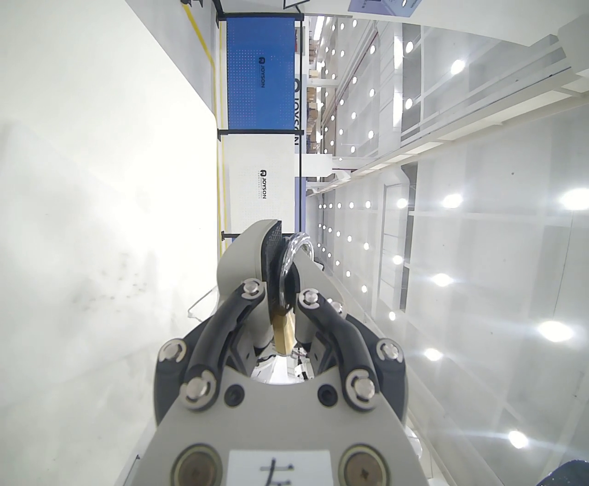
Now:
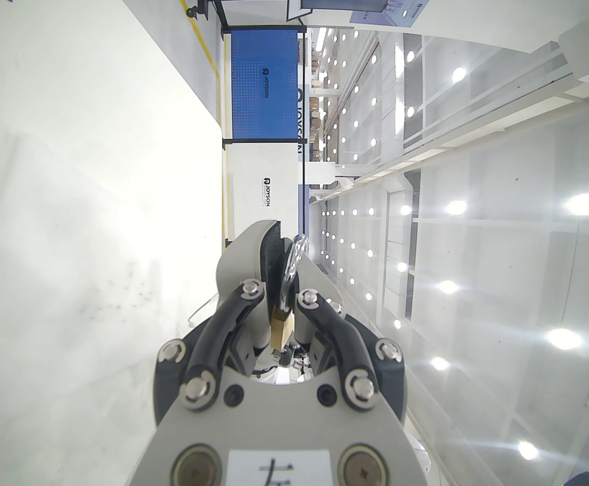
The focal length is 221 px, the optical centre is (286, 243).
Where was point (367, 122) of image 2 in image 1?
[365, 114]
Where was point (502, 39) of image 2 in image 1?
[501, 32]
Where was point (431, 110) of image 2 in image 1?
[429, 102]
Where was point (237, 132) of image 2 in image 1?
[233, 122]
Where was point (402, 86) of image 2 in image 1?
[400, 77]
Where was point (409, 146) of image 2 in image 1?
[406, 138]
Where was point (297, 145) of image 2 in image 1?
[294, 137]
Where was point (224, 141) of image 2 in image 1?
[220, 131]
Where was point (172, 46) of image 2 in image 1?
[166, 33]
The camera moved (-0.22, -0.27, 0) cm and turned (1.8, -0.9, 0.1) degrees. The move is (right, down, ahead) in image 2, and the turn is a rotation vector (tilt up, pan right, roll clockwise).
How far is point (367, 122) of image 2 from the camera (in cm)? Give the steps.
In image 1: (365, 114)
Lens distortion: small
Without the rotation = (365, 114) rotated by (-1.8, 0.9, -0.1) degrees = (367, 122)
Shift in x = 367 - 367 = 0 px, too small to triangulate
Depth by eye ≈ 575.5 cm
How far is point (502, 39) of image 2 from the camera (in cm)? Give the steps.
In image 1: (501, 32)
Lens distortion: too large to triangulate
Depth by eye ≈ 234.5 cm
